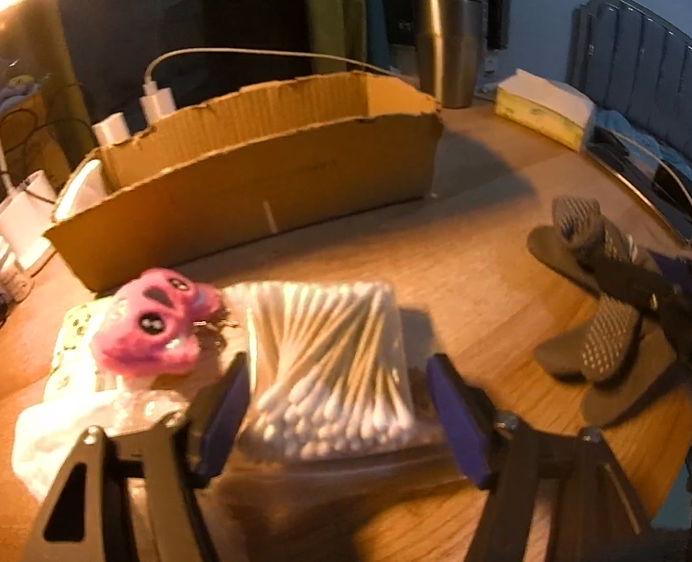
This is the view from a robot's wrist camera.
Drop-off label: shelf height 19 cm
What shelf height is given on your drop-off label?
19 cm

What's the distance to the wooden table @ (468,268) from the camera position (metres)?
Somewhere near 0.164 m.

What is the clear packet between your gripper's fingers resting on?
The clear packet is resting on the wooden table.

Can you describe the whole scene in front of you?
A wooden table holds a clear pack of cotton swabs, a pink toy with dark eyes and a long open cardboard box. Dark gloves or a similar grey and black item lie on the right, with a metal tumbler and a yellowish packet towards the back. Two dark gripper fingers with blue pads reach in from the bottom.

